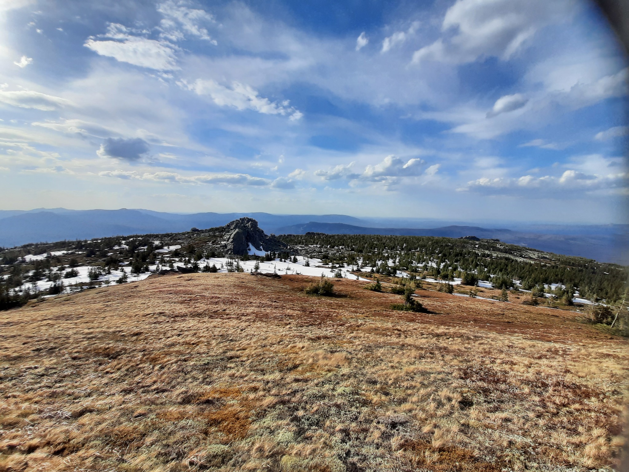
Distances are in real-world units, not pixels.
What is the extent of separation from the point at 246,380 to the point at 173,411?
2.44 m

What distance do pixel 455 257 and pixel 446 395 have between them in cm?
7531

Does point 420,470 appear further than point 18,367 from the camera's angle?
No

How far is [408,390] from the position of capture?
8.26m

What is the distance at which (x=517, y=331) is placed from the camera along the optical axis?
1658 centimetres

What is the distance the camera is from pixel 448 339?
14.0 meters

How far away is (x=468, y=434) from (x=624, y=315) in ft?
48.9

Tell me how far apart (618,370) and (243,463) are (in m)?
15.0

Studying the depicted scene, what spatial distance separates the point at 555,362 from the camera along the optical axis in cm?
1062

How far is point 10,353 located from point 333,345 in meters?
15.2

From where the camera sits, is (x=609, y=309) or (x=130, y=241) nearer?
(x=609, y=309)

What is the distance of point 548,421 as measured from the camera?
262 inches

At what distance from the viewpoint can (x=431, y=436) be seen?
608 cm

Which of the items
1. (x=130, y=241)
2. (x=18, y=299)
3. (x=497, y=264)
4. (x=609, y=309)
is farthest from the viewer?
(x=130, y=241)

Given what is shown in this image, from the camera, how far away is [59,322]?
15516 mm

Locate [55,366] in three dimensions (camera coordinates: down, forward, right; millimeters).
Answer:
(5503, 9727, -10897)

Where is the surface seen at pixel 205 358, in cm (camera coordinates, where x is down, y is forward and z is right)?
(553, 1046, -493)

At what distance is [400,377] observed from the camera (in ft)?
30.0

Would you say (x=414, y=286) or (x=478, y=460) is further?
(x=414, y=286)

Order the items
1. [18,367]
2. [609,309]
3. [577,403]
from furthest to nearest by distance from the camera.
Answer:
1. [609,309]
2. [18,367]
3. [577,403]

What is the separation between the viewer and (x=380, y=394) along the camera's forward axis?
7.97 m

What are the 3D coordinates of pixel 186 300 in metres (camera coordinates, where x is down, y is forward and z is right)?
(5.93, 21.17, -11.75)

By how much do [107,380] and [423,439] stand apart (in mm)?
11052
